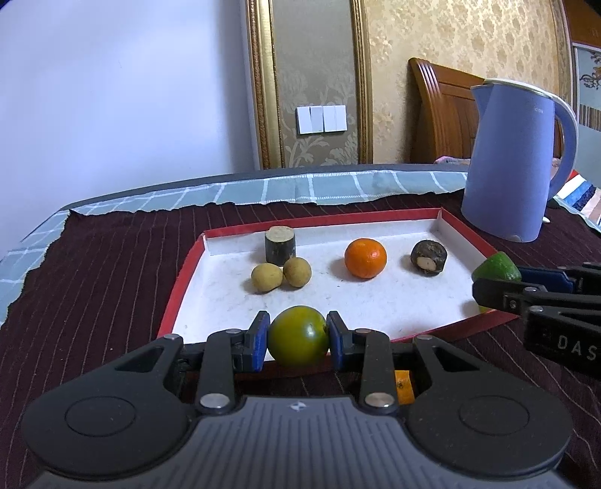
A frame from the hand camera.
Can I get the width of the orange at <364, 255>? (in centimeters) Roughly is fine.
4 centimeters.
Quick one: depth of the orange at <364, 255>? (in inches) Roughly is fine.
11 inches.
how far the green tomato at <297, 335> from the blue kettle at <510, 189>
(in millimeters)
369 millimeters.
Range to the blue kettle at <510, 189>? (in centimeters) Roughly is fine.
31 centimeters.
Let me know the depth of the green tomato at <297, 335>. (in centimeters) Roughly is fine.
13 centimeters.
